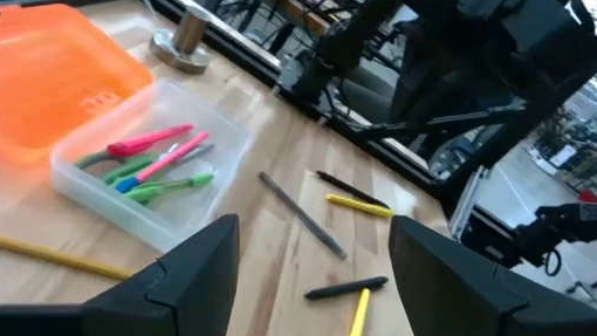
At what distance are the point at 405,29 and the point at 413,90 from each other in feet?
0.157

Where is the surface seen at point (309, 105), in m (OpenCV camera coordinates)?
(0.021, -0.119, 0.732)

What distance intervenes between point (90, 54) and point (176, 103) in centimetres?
11.2

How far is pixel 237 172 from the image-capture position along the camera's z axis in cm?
46.9

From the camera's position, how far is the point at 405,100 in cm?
31.7

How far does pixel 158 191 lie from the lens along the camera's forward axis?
1.120 ft

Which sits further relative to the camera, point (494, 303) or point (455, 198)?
point (455, 198)

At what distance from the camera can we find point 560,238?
2.683ft

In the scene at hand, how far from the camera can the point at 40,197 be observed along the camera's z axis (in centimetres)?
29.0

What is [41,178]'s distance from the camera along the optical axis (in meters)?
0.302

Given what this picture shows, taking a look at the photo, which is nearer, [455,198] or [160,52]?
[160,52]

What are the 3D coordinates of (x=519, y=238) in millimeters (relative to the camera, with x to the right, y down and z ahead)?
(492, 157, 856)

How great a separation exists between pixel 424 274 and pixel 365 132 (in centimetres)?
69.3

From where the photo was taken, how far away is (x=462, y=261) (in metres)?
0.076

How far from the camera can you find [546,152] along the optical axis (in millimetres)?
5004

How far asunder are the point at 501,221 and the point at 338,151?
45.2 centimetres

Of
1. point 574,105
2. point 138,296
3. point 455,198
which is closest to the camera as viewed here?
point 138,296

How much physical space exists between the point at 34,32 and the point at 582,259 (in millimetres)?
5033

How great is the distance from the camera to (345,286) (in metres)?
0.419

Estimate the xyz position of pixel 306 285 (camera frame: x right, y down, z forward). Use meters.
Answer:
(0.007, 0.122, 0.393)

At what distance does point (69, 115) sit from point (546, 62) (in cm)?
40.4

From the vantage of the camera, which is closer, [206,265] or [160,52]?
[206,265]

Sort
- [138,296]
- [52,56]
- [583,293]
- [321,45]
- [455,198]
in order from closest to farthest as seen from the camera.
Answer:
[138,296]
[52,56]
[321,45]
[455,198]
[583,293]
